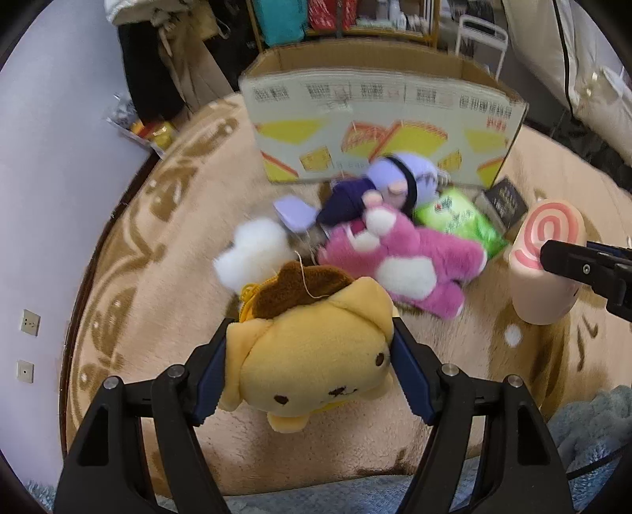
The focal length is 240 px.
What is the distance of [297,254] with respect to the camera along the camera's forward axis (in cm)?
20.5

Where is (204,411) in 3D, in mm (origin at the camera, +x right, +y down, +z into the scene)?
(-35, 50, 63)

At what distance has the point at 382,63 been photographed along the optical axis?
0.222 meters

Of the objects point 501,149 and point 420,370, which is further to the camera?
point 501,149

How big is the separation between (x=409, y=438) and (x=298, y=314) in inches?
5.87

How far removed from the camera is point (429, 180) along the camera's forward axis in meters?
0.161

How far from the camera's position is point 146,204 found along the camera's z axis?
284mm

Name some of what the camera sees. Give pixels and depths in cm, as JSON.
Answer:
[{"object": "beige rug", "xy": [190, 245], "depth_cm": 22.6}]

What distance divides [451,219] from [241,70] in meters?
1.113

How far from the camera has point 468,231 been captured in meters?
0.167

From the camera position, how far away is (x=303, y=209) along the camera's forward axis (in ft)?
0.674

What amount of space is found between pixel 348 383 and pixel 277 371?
29 millimetres

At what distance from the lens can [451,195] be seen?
18.6 centimetres

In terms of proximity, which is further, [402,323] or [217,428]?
[217,428]

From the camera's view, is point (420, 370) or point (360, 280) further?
point (360, 280)

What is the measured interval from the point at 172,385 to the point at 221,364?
26 millimetres

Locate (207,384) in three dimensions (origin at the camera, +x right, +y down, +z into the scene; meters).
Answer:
(-0.036, 0.044, 0.070)

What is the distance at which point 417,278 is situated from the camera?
0.501 ft
